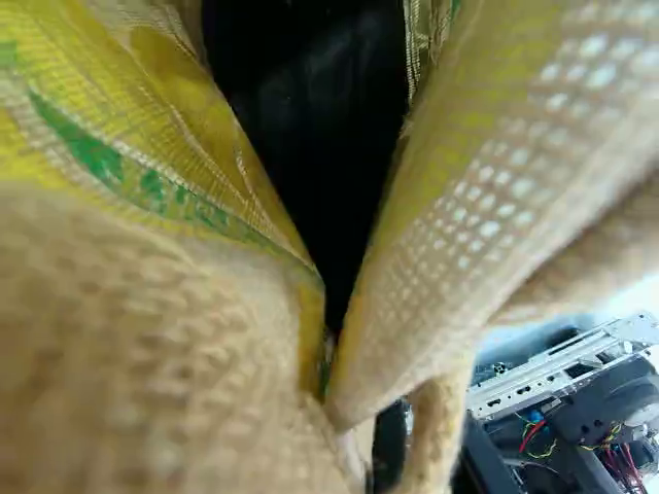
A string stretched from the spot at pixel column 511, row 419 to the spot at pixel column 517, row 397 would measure 4.3 cm.
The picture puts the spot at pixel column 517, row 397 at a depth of 39.0 cm.
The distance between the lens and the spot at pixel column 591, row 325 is 40.6 cm.
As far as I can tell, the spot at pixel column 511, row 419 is 39.9 cm from the camera.
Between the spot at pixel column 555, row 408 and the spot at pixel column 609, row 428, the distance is 6.8 cm.
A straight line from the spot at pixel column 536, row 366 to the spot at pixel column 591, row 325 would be 12.8 cm long.
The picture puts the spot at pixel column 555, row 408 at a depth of 37.4 cm.
